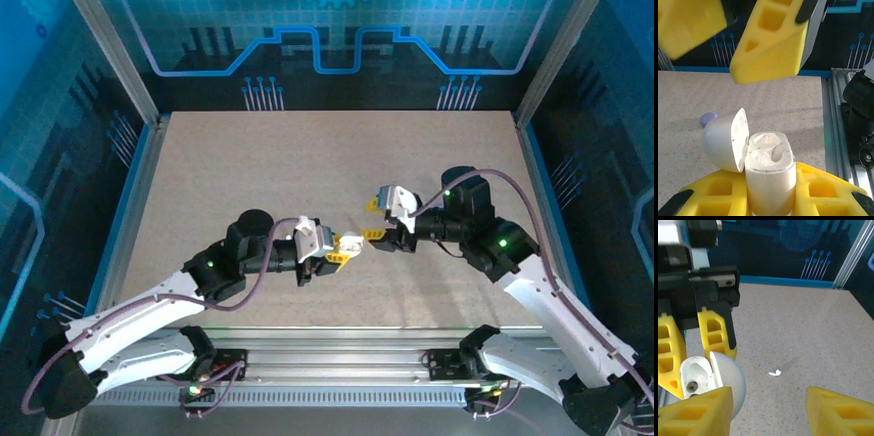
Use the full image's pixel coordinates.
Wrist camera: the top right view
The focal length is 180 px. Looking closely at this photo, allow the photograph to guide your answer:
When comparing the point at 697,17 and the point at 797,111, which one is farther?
the point at 797,111

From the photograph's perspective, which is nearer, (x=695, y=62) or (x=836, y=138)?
(x=836, y=138)

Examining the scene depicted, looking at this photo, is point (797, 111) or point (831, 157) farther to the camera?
point (797, 111)

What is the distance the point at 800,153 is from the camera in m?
0.402

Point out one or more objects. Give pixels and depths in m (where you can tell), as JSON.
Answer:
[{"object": "white charging case", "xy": [769, 171], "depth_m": 0.060}, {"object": "pale purple earbud", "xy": [708, 119]}]

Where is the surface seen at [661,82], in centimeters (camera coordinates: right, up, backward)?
(-41.4, 9.9, -69.9)

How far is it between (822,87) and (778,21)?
1.863 feet

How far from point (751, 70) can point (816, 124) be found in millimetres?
414

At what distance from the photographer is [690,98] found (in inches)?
23.65

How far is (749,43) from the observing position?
7.6 centimetres

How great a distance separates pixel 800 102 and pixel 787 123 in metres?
0.101

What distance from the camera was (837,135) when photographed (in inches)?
17.35

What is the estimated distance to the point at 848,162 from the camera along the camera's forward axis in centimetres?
37.6

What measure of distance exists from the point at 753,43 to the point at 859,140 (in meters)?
0.412

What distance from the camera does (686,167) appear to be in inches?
15.63

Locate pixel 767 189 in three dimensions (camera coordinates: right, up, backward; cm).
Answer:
(0.1, -2.8, -6.1)

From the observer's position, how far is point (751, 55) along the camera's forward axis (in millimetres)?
75

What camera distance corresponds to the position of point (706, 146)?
0.067 meters
